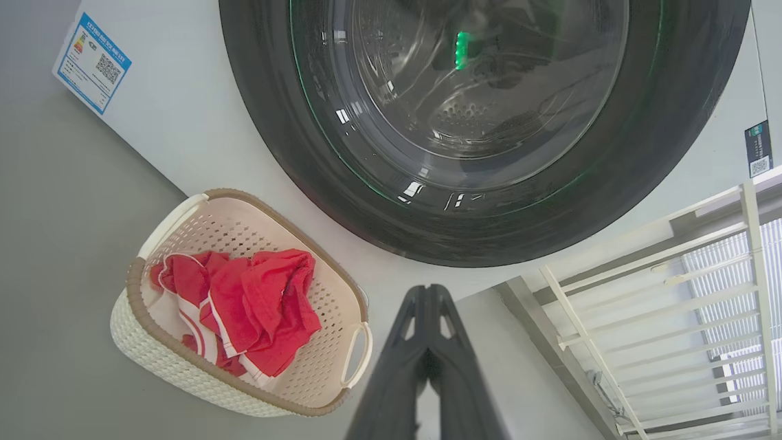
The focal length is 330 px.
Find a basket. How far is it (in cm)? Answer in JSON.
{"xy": [223, 222], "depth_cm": 48.0}
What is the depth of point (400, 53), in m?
0.398
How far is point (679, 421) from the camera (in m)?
2.231
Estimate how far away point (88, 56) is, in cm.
40.2
